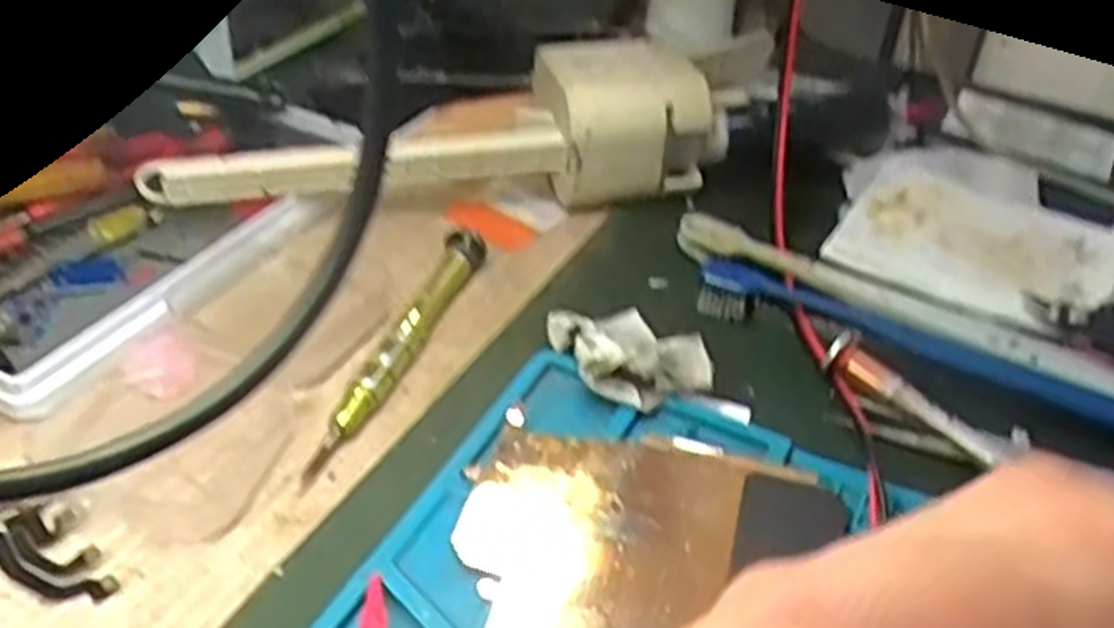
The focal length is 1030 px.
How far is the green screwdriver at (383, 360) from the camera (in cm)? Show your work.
Opposite edges: (475, 231), (301, 493)
True size across the line of sight ≈ 10.6 cm
Size in the image = √((475 − 301)² + (493 − 231)²) = 315 px
Distance = focal length × true size / size in the image = 1030 × 10.6 / 315 = 34.7 cm
